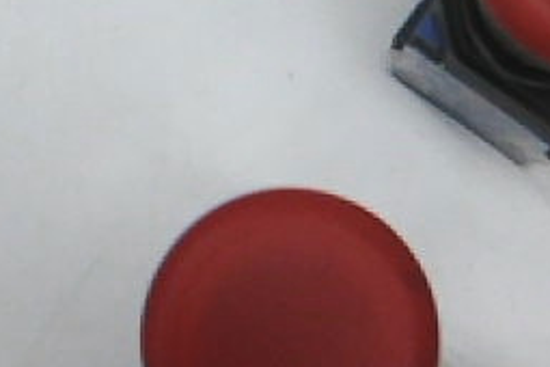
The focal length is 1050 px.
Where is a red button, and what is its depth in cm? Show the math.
Position in the image: (290, 316)
Endpoints: (143, 341), (436, 341)
Apparent span = 436 - 143 = 293 px
Real span ≈ 3.7 cm
Distance from the camera = focal length * real span / apparent span = 1050 * 3.7 / 293 = 13.3 cm
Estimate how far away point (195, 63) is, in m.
0.21
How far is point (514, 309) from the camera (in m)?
0.21
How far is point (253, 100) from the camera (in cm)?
21.1
